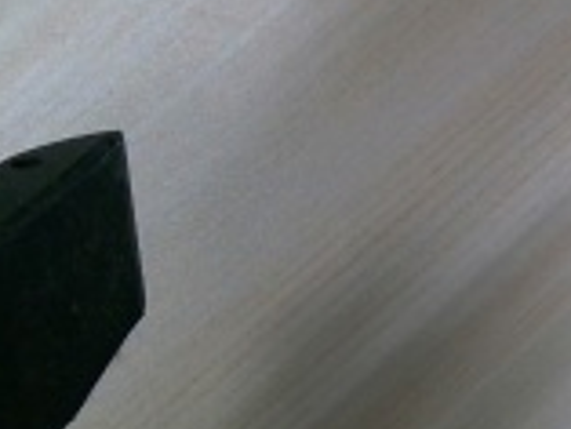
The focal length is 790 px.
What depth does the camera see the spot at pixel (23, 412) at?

Around 3.1 inches.

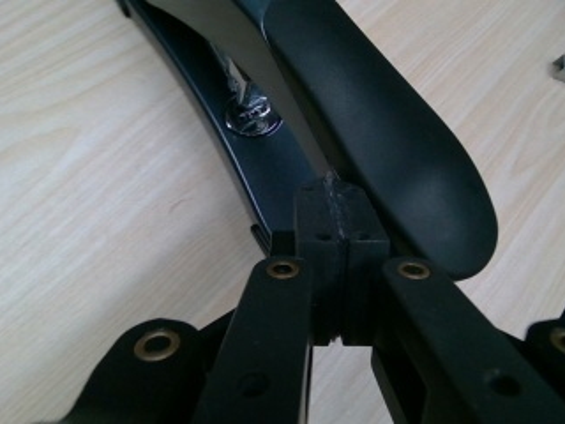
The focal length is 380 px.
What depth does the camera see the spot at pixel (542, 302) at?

Around 7.8 inches.

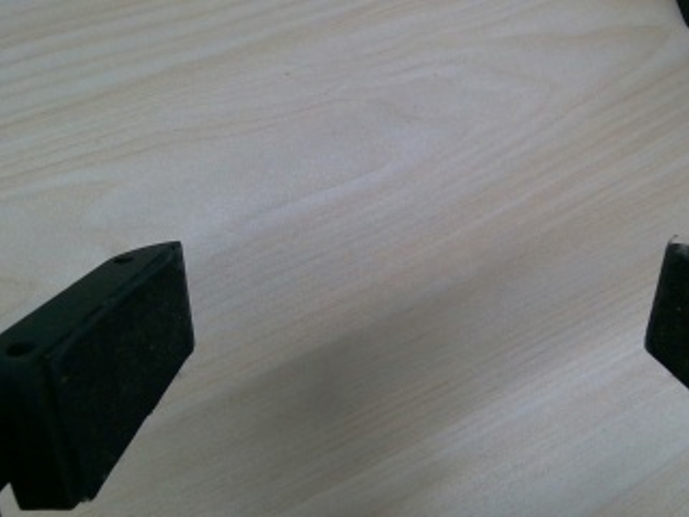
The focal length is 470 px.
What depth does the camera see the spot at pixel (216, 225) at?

Around 5.9 inches.

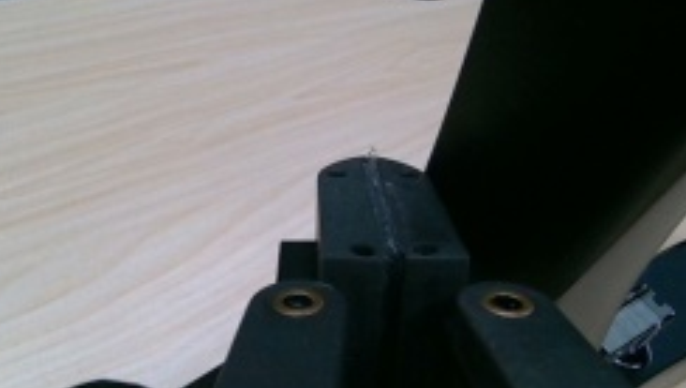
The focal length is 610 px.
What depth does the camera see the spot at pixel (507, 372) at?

Around 2.5 inches.

